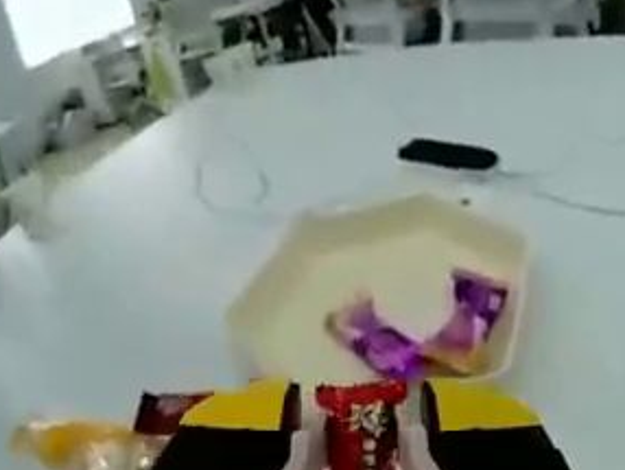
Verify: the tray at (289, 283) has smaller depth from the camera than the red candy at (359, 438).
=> no
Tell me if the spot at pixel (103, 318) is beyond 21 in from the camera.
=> no
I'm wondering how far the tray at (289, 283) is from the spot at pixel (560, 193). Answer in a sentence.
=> The distance from the spot at pixel (560, 193) to the tray at (289, 283) is 25.2 cm.
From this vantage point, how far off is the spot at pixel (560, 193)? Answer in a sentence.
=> From the viewpoint of this photo, the spot at pixel (560, 193) is 37.5 cm away.
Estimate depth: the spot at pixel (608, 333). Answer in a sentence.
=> The spot at pixel (608, 333) lies at roughly 24.6 cm from the camera.
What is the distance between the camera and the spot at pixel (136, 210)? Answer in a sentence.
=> In this image, the depth of the spot at pixel (136, 210) is roughly 60.1 cm.
